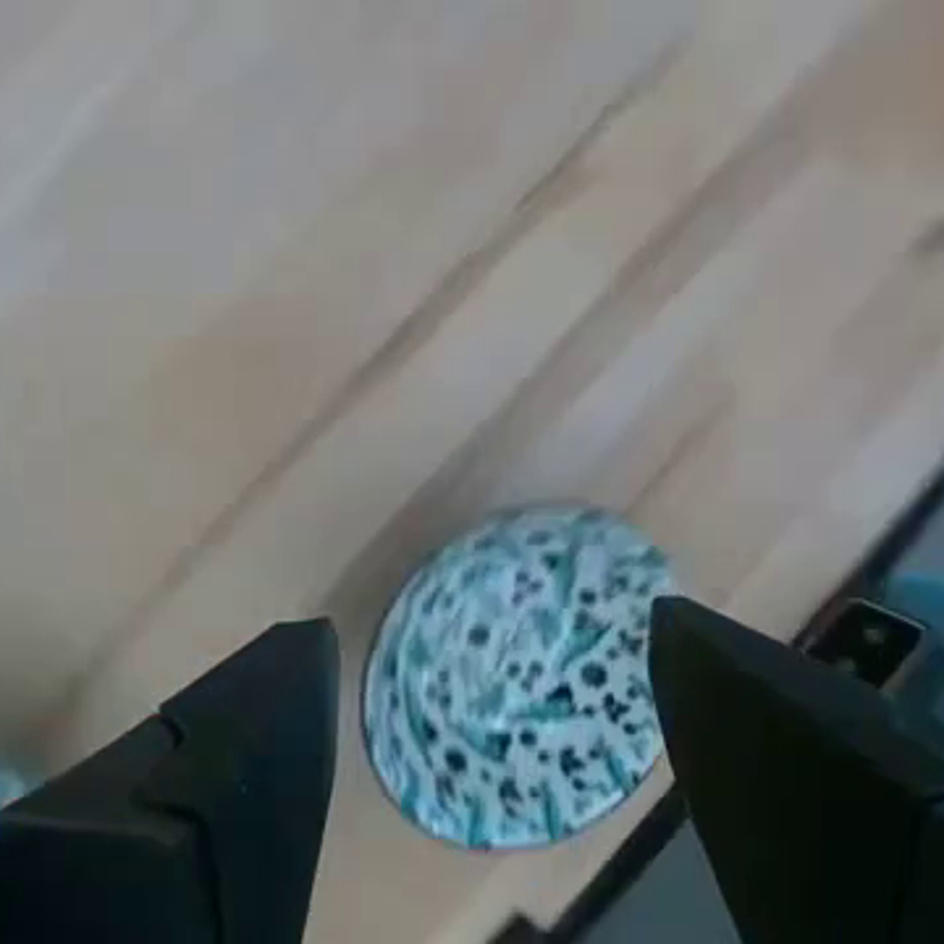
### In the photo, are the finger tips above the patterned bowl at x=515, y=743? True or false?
True

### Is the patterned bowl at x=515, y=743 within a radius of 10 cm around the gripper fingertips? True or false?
False

